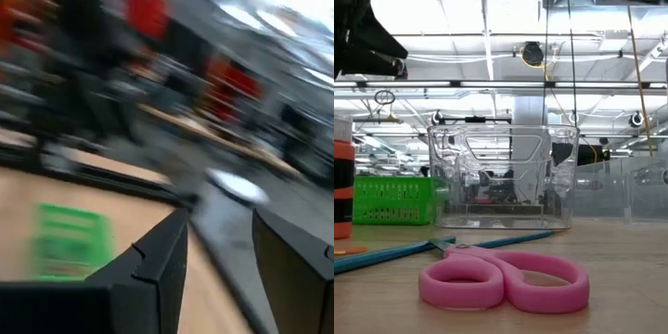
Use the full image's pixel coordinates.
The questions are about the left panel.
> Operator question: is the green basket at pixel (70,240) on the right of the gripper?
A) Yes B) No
B
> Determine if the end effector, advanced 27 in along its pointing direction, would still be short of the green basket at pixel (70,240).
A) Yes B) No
B
